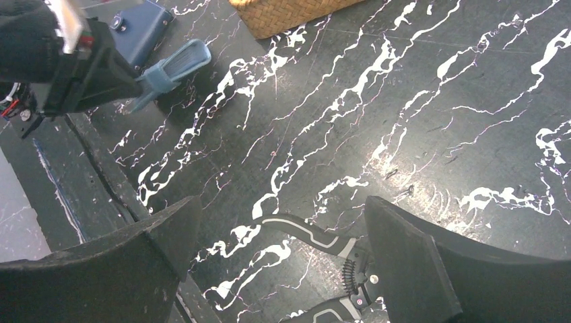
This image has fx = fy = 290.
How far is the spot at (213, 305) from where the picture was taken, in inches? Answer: Along the camera's viewing axis, the spot at (213, 305) is 12.2 inches out.
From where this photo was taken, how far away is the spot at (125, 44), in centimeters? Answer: The range from the camera to the spot at (125, 44) is 39.8 centimeters.
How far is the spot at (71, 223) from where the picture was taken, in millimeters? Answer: The camera sees the spot at (71, 223) at a depth of 397 millimeters.
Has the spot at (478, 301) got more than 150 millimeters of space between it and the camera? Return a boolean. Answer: false
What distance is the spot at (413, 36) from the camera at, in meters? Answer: The camera is separated from the spot at (413, 36) by 0.290 meters.
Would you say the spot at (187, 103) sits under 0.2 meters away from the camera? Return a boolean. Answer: false
